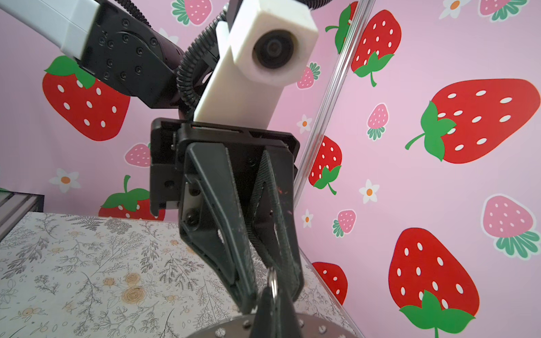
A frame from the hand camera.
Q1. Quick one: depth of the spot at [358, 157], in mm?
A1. 680 mm from the camera.

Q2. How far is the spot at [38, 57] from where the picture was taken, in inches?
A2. 20.3 in or so.

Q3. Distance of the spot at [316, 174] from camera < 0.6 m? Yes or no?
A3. no

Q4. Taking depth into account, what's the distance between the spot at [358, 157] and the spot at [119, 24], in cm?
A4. Around 63.0 cm.

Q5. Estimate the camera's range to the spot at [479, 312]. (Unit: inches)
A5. The camera is 15.2 in from the spot at [479, 312].

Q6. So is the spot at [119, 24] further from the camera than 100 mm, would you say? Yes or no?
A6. yes

